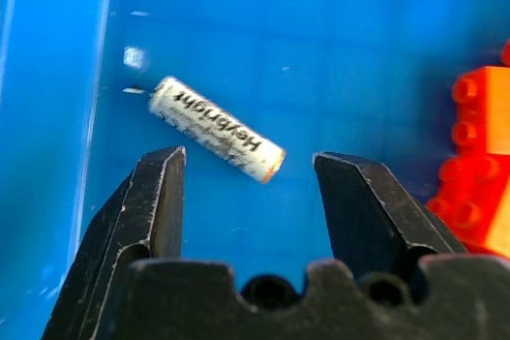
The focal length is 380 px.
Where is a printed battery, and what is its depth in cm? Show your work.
Position in the image: (216, 127)
Edge pixels: (153, 89), (278, 169)
Size in the image = sqrt((278 - 153)^2 + (169 - 89)^2) = 148 px
True size: about 5.2 cm
Depth = focal length * true size / size in the image = 380 * 5.2 / 148 = 13.4 cm
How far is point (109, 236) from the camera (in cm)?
6.9
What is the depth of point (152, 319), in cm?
5.5
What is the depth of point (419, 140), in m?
0.16
